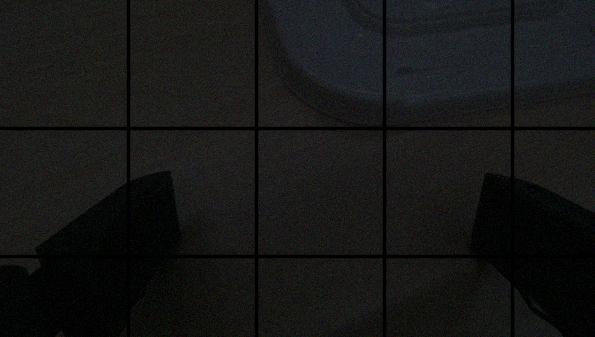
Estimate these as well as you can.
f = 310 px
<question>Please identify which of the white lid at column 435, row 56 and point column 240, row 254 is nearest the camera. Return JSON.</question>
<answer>{"estimate": "point column 240, row 254"}</answer>
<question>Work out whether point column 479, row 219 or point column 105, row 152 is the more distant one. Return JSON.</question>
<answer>{"estimate": "point column 105, row 152"}</answer>
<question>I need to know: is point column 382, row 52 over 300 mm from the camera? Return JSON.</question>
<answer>{"estimate": false}</answer>
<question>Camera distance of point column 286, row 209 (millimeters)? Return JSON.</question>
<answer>{"estimate_mm": 104}</answer>
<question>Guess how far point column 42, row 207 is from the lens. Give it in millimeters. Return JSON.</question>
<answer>{"estimate_mm": 105}</answer>
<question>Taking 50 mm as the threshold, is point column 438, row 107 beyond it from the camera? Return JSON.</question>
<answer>{"estimate": true}</answer>
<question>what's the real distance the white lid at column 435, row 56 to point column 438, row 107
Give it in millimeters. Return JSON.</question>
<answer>{"estimate_mm": 22}</answer>
